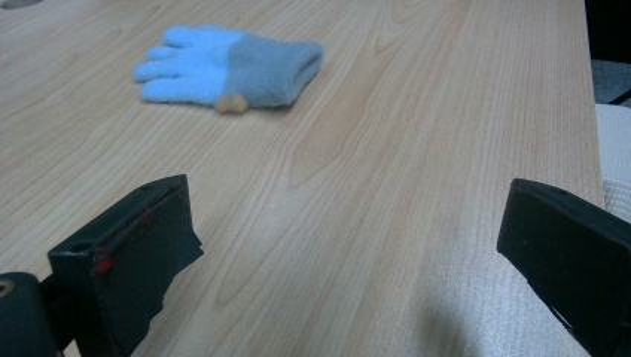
Prompt: Is the point at (x=390, y=106) more distant from the camera than 10 centimetres? (Y/N)
Response: Y

Prompt: Estimate depth: the point at (x=554, y=20).
Response: Roughly 23.9 centimetres

Prompt: What's the extra depth of the point at (x=259, y=320) beyond the point at (x=557, y=301)?
Response: Roughly 4.2 centimetres

Prompt: Depth reading at the point at (x=134, y=156)?
Response: Roughly 17.4 centimetres

Prompt: What's the depth to the point at (x=207, y=145)?
Response: Roughly 17.5 centimetres

